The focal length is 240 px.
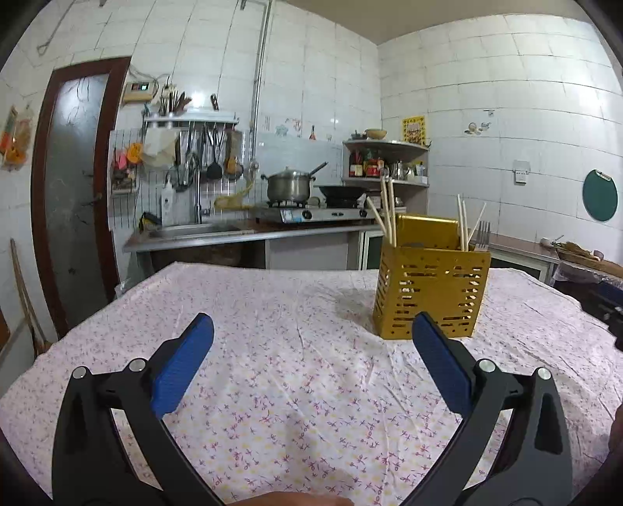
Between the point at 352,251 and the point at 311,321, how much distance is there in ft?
3.731

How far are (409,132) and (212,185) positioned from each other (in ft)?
5.819

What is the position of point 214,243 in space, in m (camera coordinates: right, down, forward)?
(-0.388, -0.022, 0.910)

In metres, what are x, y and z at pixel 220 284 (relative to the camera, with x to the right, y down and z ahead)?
(-0.183, 0.073, 0.459)

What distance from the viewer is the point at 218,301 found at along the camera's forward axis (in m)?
0.387

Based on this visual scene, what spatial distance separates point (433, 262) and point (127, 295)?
0.505 m

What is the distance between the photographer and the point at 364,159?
1.933 metres

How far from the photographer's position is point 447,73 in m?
1.440

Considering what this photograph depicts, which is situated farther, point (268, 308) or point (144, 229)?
point (144, 229)

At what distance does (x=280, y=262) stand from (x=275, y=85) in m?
1.320

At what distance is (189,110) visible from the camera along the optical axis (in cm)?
117.7

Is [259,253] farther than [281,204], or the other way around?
[281,204]

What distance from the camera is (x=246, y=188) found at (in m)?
1.521

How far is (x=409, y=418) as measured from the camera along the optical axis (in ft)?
0.550

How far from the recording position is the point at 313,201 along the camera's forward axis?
176.9 cm

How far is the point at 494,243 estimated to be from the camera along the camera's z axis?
1.034 metres

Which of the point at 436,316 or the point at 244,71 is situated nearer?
the point at 436,316
